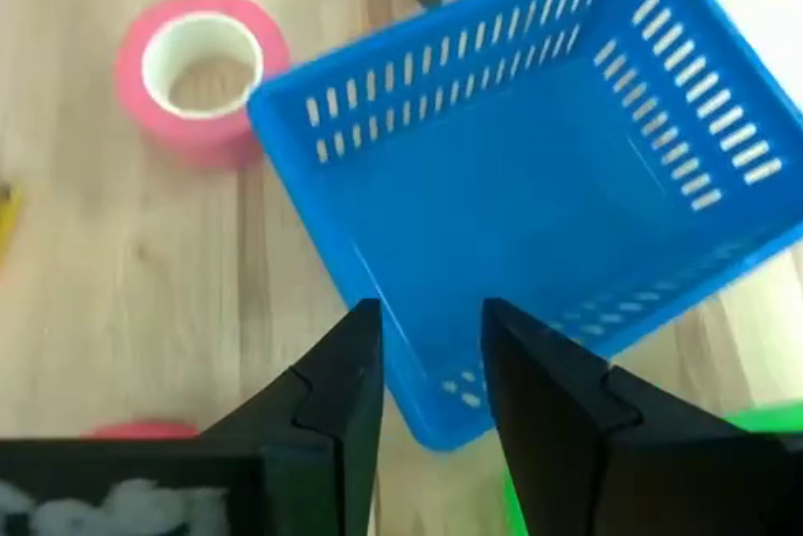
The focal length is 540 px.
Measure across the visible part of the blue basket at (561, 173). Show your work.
True size ~ 11.5 cm
Opposite edges: (450, 1), (648, 332)
Size in the image = sqrt((648 - 450)**2 + (332 - 1)**2) = 386 px
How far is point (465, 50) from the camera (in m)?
0.19
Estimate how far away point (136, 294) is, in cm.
19.4
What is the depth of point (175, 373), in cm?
18.8
